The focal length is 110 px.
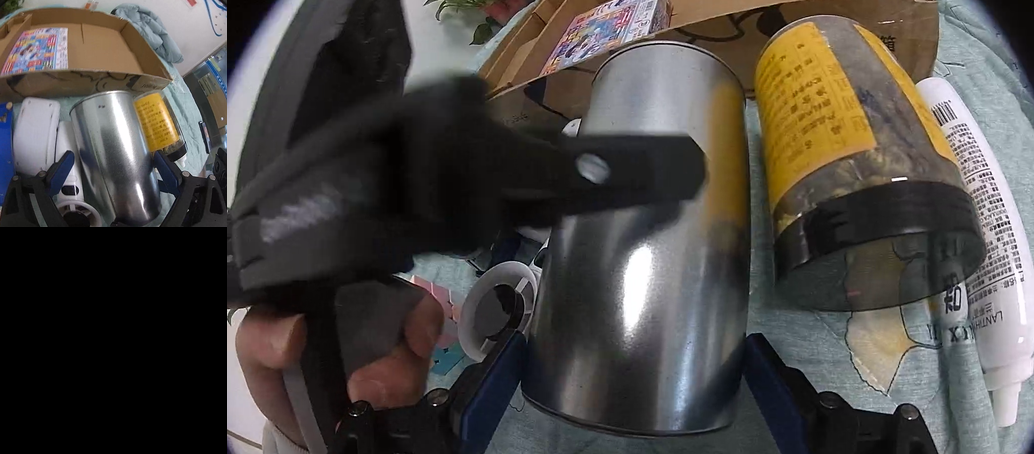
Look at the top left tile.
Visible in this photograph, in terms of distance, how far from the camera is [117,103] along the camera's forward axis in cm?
10.5

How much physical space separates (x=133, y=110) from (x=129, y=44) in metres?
0.354

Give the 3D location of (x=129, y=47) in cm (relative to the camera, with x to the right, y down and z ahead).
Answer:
(5.7, -24.6, 34.3)

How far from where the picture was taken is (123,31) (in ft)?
1.204

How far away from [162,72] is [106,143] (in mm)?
250

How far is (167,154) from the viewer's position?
0.133 m

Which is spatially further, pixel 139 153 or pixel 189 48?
pixel 189 48

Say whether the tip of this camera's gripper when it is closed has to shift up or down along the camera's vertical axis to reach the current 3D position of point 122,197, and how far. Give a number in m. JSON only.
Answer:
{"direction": "down", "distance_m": 0.032}

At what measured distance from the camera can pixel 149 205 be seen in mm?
74

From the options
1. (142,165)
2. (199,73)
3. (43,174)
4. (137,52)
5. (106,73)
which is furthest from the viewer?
(199,73)

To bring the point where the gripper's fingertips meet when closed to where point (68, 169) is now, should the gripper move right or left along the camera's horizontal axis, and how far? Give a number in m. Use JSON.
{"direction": "left", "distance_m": 0.047}

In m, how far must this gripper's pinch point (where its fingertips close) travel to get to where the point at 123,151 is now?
0.039

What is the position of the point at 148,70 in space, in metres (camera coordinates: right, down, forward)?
(0.103, -0.131, 0.292)

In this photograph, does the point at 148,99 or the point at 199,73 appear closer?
the point at 148,99

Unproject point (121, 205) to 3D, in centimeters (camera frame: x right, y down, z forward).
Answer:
(0.7, 8.6, 7.2)

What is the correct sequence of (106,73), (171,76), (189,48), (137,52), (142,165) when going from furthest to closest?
(189,48) → (137,52) → (171,76) → (106,73) → (142,165)

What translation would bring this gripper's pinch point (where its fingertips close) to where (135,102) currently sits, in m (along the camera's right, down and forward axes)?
(0.034, -0.061, 0.036)

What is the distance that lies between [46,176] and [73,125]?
0.064m

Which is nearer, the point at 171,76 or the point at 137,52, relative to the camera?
the point at 171,76

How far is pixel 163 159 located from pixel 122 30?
50.0 cm

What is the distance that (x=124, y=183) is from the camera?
0.080 metres

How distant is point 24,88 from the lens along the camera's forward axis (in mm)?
109

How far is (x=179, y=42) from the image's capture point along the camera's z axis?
1066 millimetres

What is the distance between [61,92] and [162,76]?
240 millimetres

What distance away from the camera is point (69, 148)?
0.128 metres

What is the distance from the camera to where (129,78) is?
0.174 meters

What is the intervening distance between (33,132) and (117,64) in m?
0.249
